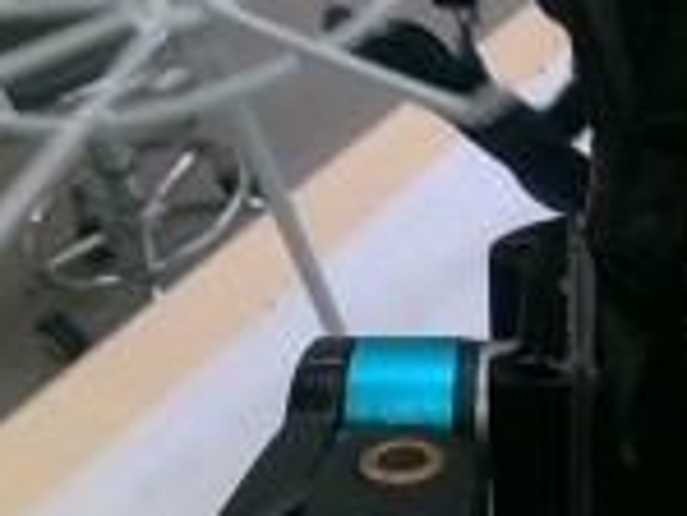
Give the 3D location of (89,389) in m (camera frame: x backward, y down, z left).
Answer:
(-0.480, 0.059, 0.109)

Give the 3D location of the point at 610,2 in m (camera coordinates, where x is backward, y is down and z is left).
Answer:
(-0.085, -0.022, -0.023)

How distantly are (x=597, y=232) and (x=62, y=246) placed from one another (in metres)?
1.645

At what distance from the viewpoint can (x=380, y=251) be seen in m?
0.464

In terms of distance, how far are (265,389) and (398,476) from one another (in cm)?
35.3

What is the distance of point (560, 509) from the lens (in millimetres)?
79

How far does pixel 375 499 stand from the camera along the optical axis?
6.8 centimetres

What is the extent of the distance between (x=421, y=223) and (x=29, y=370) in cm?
115.8

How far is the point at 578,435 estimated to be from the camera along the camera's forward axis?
0.079 m

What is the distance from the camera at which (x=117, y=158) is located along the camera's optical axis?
1.462 metres

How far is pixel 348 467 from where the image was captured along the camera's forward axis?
72 millimetres

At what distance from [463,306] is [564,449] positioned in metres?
0.344

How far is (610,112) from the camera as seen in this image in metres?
0.086

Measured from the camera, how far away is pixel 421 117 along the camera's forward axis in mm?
554

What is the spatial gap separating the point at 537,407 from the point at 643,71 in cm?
3.1

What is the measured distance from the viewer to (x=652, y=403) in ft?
0.294

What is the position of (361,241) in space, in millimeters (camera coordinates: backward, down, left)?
(-471, -7, -11)
